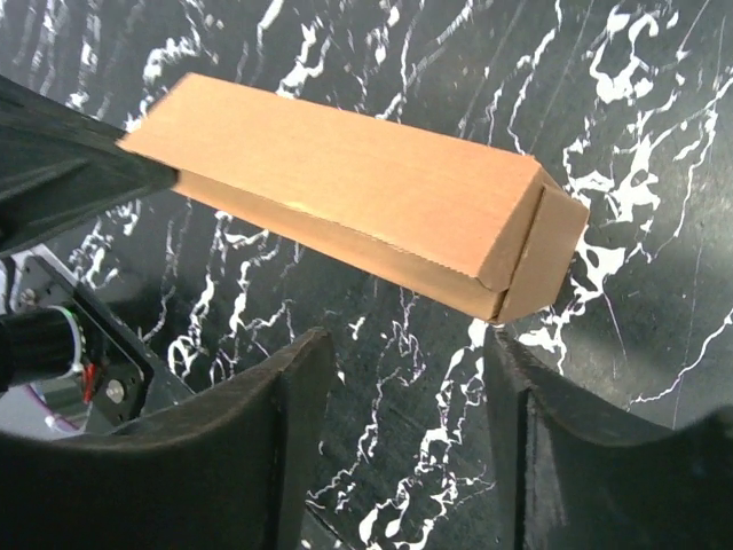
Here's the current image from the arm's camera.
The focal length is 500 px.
Query: How far should the jaws open to grab the cardboard at (441, 211) (cm)? Number only.
Result: 5.8
Query: Give me the depth of the cardboard at (441, 211). Measure in cm. Number only.
Result: 16.0
Query: Whats the length of the cardboard at (441, 211)
Measure in cm. Number only.
Result: 19.9
